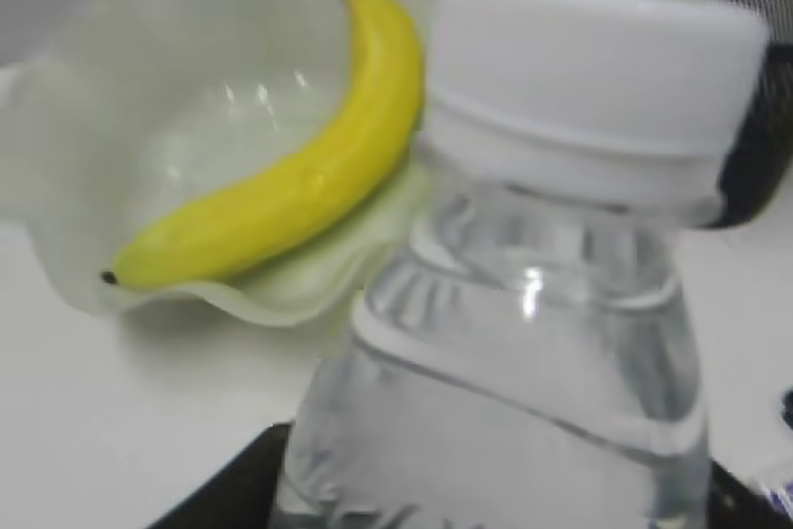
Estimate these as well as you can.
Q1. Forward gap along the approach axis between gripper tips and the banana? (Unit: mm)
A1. 173 millimetres

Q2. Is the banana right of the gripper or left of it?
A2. left

